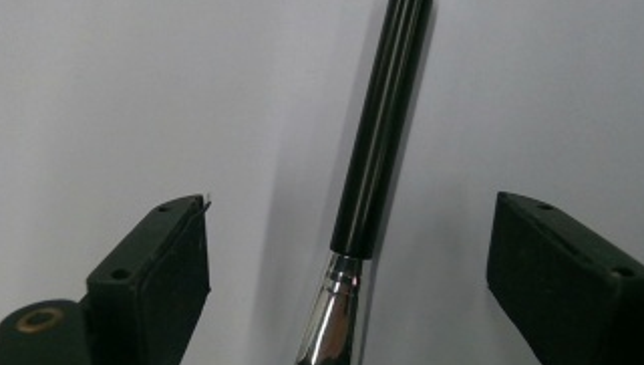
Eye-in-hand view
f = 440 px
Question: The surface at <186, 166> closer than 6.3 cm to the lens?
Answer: Nope.

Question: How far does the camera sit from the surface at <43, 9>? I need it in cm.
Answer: 16.0

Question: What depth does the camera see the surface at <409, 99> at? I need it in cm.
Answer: 12.0

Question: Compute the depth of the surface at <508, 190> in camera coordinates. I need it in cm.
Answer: 11.4

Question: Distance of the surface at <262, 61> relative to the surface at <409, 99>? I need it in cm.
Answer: 4.7

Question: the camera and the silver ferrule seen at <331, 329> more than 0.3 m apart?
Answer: Nope.

